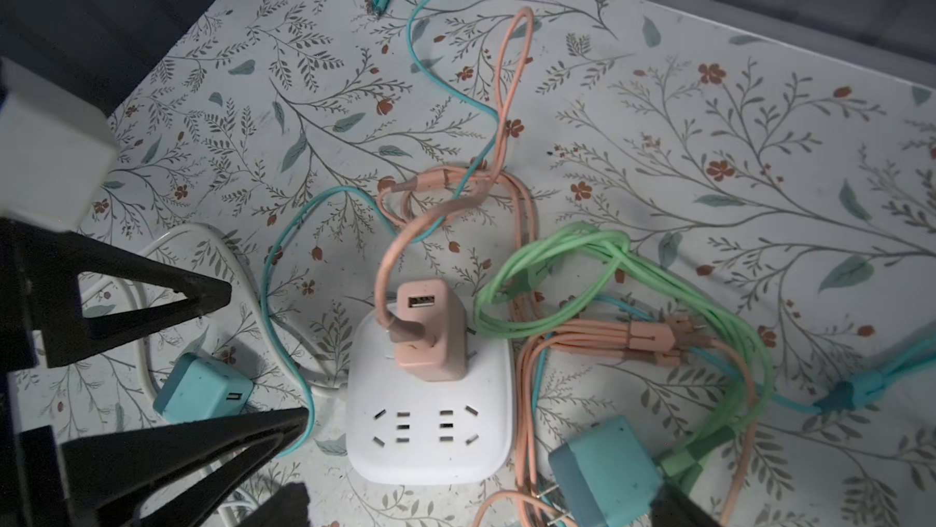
Relative to the teal adapter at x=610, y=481, is steering to the left a move toward or away from it?
a) away from b) toward
a
If a marble started at the teal adapter and rolled straight toward the left edge of the photo, would it cross the photo's centre line?
a) yes b) no
a
